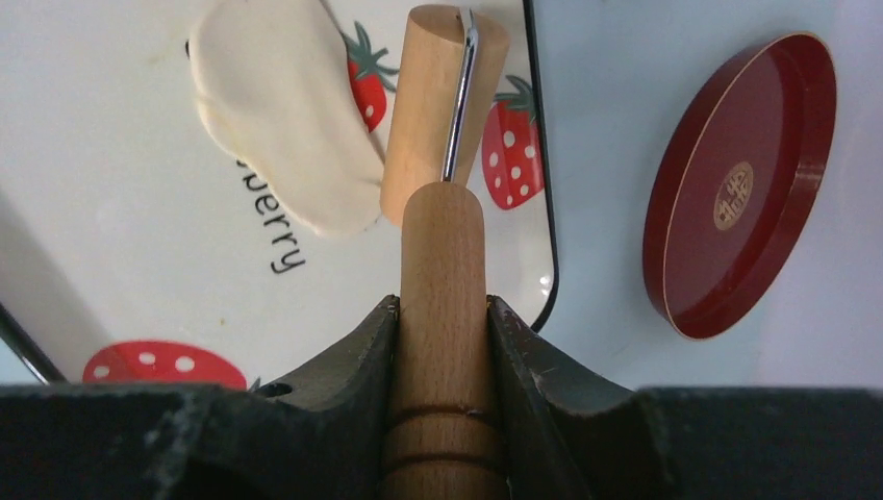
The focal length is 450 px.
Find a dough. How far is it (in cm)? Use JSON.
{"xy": [280, 117], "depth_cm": 19.5}
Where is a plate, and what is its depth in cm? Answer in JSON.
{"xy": [170, 283], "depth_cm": 19.7}
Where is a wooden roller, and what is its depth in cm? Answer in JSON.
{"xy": [433, 31], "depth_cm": 17.1}
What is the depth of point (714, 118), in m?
0.38
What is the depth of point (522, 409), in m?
0.07
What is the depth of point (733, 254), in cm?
50.1
